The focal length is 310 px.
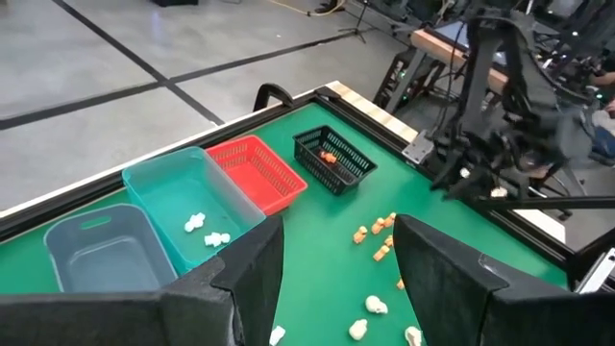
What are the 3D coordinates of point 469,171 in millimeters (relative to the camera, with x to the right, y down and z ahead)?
(286, -8, 558)

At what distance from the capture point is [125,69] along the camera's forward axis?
2.15 m

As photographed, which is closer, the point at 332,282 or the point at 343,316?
the point at 343,316

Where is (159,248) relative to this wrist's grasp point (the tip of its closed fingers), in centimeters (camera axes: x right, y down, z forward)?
(-19.7, 7.0, 27.3)

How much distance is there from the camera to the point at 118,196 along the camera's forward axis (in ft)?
1.52

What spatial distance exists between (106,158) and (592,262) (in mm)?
1890

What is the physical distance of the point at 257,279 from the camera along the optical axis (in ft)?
0.24

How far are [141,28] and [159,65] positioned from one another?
61.6 cm

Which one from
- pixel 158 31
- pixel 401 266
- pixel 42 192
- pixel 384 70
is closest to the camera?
pixel 401 266

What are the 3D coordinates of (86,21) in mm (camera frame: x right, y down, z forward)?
(-1765, -1220, 2433)

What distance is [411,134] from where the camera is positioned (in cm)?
89.5

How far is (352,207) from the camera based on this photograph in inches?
24.31

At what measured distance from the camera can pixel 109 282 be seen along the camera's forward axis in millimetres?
381

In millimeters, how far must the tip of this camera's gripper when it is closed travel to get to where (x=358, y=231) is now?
456

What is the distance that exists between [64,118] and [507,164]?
6.669 feet

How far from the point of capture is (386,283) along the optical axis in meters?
0.52

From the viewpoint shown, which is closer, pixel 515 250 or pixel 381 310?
pixel 381 310

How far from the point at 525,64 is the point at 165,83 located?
2212 mm

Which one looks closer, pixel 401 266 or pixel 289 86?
pixel 401 266

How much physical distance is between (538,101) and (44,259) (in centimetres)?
75.0

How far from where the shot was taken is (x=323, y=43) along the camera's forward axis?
12.364 feet

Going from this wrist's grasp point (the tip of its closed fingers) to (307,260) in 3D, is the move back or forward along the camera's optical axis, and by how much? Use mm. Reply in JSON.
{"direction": "forward", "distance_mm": 389}

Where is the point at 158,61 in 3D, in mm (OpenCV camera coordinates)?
(-1163, -878, 2360)

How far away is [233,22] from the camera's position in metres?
3.35

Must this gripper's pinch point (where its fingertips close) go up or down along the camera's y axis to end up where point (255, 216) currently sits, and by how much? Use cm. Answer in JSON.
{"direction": "down", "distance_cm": 4.1}

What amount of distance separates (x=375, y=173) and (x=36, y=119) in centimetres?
182.5

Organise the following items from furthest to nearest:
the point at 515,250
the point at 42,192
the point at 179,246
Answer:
the point at 42,192
the point at 515,250
the point at 179,246
